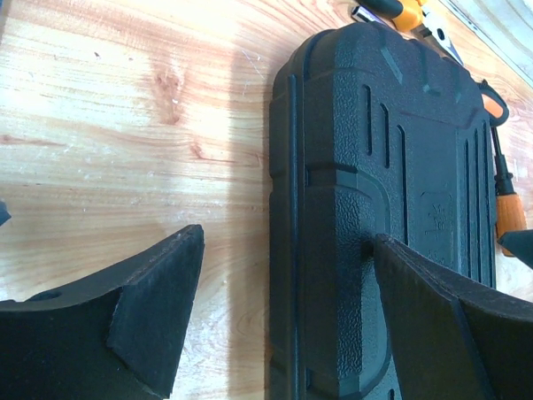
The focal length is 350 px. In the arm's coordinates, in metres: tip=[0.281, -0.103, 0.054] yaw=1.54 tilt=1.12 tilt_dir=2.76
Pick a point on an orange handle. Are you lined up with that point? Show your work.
Orange handle: at (510, 209)
Spot straight below the gripper: (238, 237)
Offset right in the picture ≈ 0.296 m
Offset up in the picture ≈ 0.035 m
Picture right, in the arm's axes = (cos(yaw), sin(yaw)) = (cos(1.54), sin(1.54)) = (0.031, 1.000)
Picture up, in the arm's axes = (-sin(yaw), cos(yaw)) = (-1.000, 0.031)
Move = offset right × picture right + offset up × picture up = 0.296 × (0.031, 1.000) + 0.035 × (-1.000, 0.031) = (-0.026, 0.297) m
Goal = tip + move = (0.281, -0.103) + (-0.026, 0.297) = (0.255, 0.194) m
Length of the move = √((-0.026)² + 0.297²) = 0.298 m
Lined up (within 0.02 m)? 0.298 ≥ 0.02, so no
